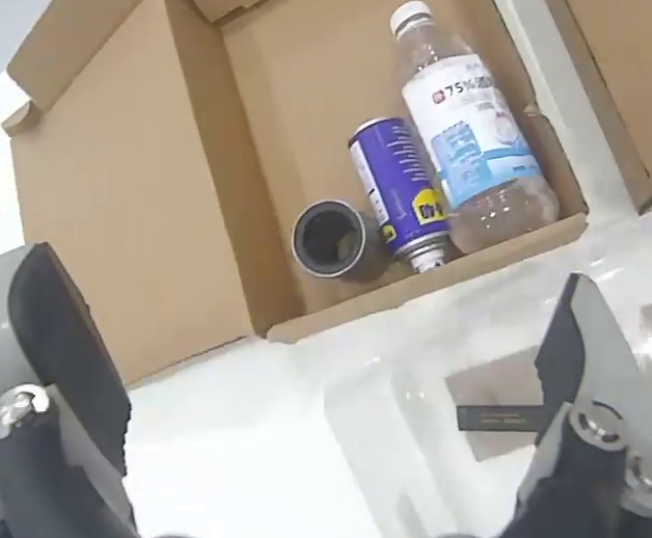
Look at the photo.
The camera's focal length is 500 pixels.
foreground pick, the point at (449, 65) vs the point at (29, 417)	the point at (29, 417)
estimated depth of the point at (328, 465)	0.376 metres
greater camera distance (the point at (378, 159), the point at (275, 249))	the point at (275, 249)
depth reading for the point at (471, 467)	0.341 metres
